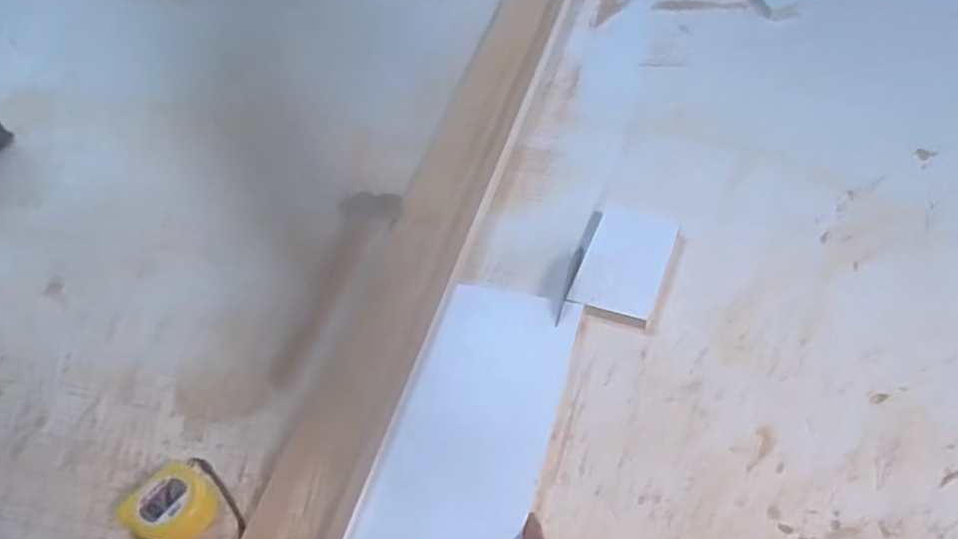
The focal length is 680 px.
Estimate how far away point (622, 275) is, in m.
0.83
